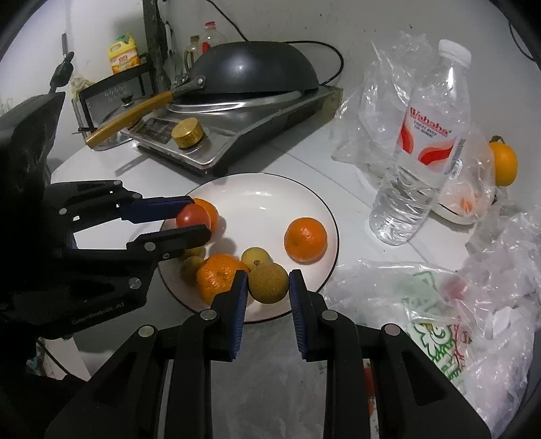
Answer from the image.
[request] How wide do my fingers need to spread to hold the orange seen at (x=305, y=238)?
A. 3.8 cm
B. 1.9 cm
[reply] A
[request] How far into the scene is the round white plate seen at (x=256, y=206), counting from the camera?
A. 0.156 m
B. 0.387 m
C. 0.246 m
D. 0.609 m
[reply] C
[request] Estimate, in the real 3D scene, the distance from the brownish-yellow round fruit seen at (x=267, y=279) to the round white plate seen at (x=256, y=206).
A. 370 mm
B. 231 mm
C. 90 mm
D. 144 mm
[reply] D
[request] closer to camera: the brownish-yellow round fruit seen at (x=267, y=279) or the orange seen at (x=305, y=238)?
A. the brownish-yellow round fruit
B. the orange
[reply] A
